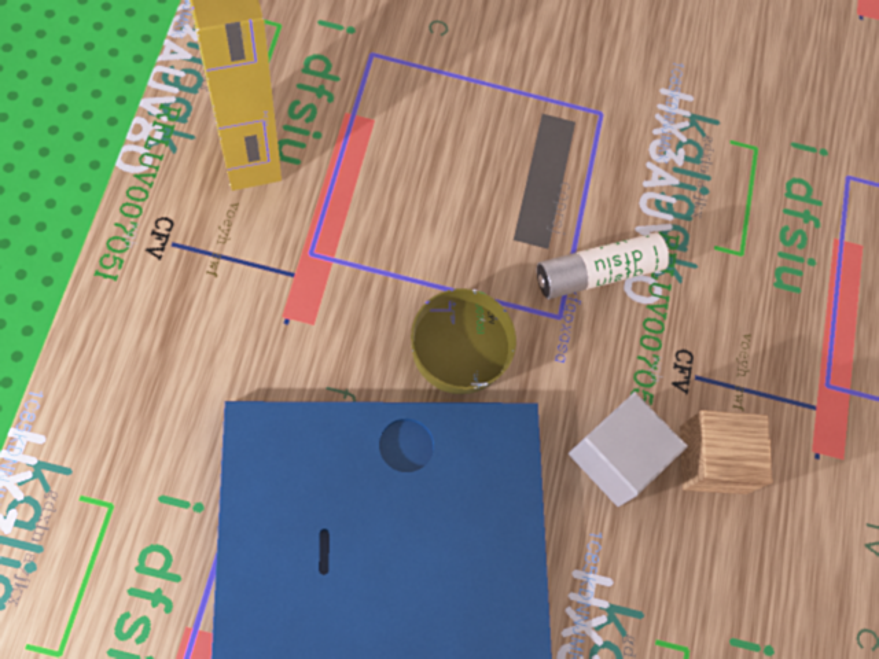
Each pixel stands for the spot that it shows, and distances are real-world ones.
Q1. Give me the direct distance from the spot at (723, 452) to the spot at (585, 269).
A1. Approx. 119 millimetres.

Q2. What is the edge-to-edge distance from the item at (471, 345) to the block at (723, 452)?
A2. Approx. 97 millimetres.

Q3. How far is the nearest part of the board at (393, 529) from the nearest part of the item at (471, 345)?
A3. Approx. 6 millimetres.

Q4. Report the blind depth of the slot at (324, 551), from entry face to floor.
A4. Approx. 7 millimetres.

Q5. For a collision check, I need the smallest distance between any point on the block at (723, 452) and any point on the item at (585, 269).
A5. Approx. 85 millimetres.

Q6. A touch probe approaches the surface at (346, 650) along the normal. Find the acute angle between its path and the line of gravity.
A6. Approx. 0°.

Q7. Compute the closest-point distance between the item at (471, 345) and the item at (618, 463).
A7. Approx. 53 millimetres.

